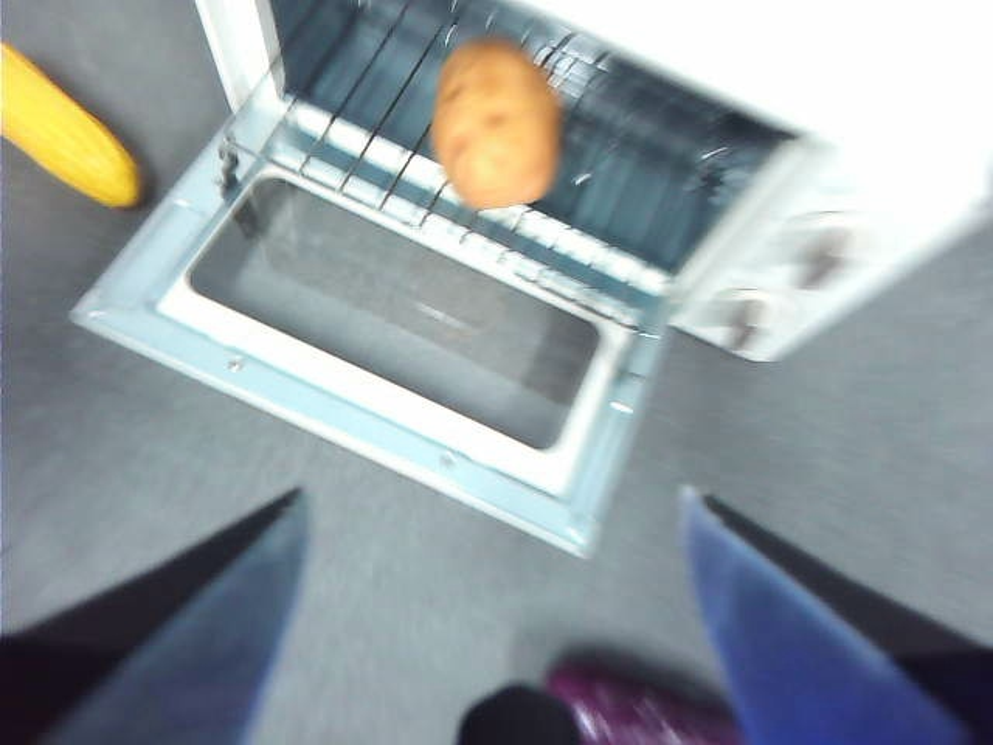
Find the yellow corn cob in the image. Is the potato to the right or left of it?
Right.

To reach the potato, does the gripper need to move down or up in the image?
Up.

